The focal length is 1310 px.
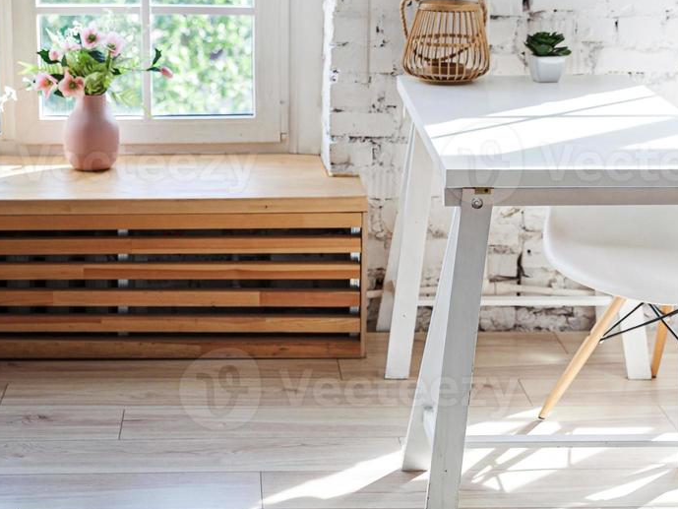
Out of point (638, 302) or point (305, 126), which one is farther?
point (305, 126)

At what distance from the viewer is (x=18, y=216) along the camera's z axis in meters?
3.24

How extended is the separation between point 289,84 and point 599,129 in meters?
1.34

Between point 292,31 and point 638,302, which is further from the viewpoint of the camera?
point 292,31

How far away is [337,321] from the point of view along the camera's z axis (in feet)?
11.0

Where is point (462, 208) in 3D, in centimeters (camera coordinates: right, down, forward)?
(22, -8, 230)

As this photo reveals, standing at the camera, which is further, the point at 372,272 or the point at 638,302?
the point at 372,272

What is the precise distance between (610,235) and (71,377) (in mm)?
1358

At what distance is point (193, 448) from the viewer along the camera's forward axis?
2.87 m

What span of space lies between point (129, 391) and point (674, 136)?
1452 millimetres

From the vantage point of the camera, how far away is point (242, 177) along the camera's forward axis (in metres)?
3.47

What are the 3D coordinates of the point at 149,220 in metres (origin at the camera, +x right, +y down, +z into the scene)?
(-0.48, -0.09, 3.27)

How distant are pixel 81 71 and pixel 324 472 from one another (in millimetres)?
1291

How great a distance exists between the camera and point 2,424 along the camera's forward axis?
9.78 ft

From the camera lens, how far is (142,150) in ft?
12.2

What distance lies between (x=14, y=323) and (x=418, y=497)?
1238mm

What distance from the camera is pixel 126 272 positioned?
10.9 ft

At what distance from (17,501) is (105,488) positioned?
0.59 ft

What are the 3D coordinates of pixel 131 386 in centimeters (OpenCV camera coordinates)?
(-51, 32, 322)

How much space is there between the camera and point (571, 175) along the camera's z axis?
2234mm

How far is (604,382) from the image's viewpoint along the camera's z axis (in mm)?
3310
